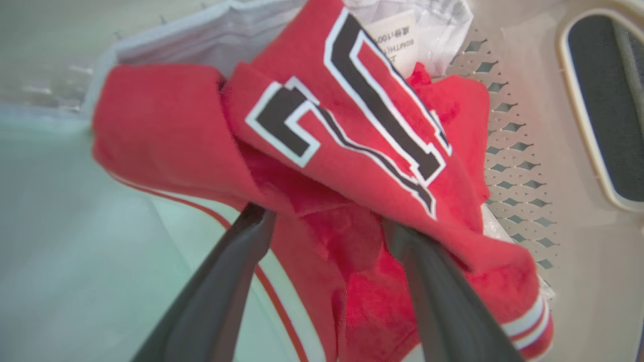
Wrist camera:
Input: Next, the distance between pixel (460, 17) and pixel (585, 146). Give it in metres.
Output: I get 0.089 m.
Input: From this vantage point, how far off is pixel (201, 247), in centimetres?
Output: Somewhere near 12.5 cm.
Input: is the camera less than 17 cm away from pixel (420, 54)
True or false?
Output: True
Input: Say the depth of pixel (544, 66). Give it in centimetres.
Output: Estimated at 11.3 cm.
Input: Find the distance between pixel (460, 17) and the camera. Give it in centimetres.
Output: Roughly 11.9 cm from the viewpoint.
